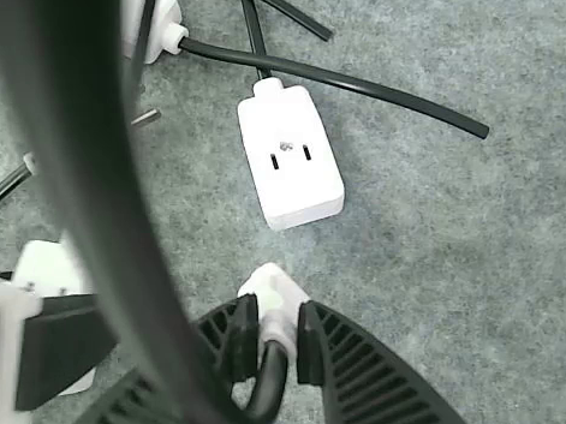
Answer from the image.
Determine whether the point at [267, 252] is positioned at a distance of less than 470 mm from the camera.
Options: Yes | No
Yes
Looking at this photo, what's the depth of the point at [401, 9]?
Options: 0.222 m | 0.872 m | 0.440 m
0.222 m
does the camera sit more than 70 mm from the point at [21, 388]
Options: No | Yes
Yes
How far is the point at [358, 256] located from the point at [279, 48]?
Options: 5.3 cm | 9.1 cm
9.1 cm
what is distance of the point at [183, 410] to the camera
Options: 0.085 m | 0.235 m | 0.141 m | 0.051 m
0.085 m
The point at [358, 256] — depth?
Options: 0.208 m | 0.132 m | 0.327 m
0.208 m
